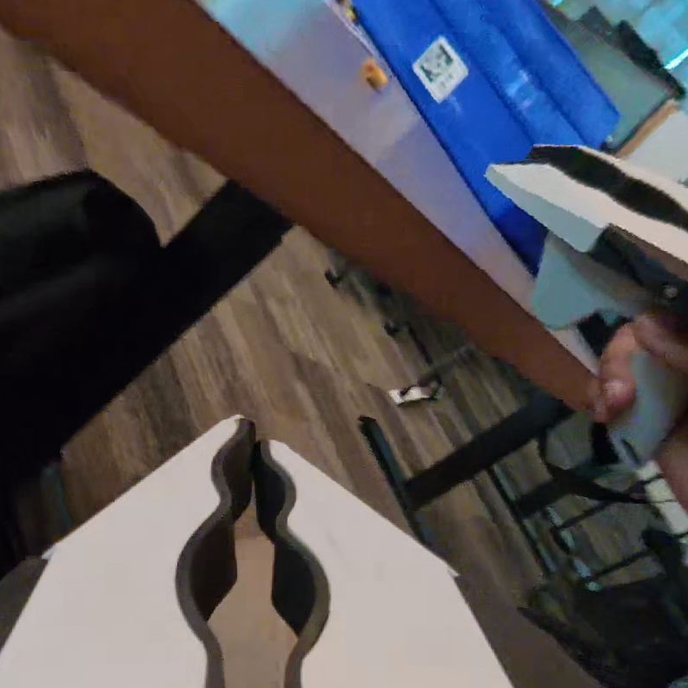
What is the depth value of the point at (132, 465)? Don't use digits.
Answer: one thousand one hundred eighty-two millimetres
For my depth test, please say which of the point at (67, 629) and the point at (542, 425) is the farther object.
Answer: the point at (542, 425)
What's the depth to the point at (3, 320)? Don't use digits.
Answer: seven hundred sixty millimetres
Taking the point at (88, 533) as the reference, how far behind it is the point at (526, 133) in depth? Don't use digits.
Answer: four hundred ninety millimetres
